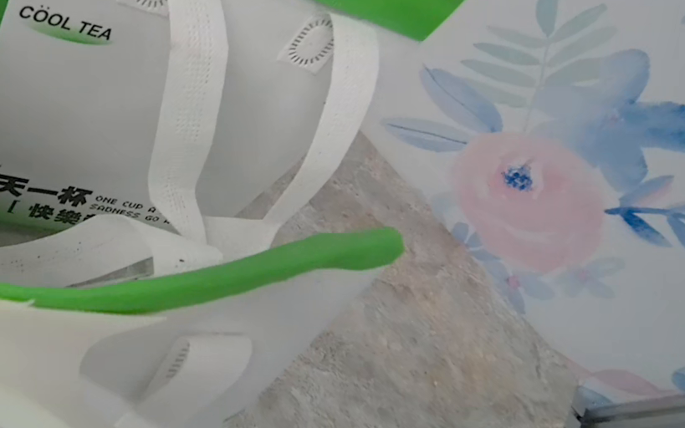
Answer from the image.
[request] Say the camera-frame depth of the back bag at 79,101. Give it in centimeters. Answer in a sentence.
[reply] The back bag at 79,101 is at a depth of 26.1 centimeters.
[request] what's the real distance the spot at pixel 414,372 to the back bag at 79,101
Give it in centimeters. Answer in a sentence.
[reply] Going straight from the spot at pixel 414,372 to the back bag at 79,101 covers 41.2 centimeters.
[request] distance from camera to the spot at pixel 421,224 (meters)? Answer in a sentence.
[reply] The spot at pixel 421,224 has a depth from the camera of 0.674 meters.
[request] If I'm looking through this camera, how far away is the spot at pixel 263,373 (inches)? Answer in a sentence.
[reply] Relative to the camera, the spot at pixel 263,373 sits at a depth of 7.3 inches.
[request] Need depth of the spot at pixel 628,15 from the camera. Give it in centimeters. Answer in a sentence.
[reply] The depth of the spot at pixel 628,15 is 54.8 centimeters.
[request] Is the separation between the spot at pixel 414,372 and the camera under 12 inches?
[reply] No.
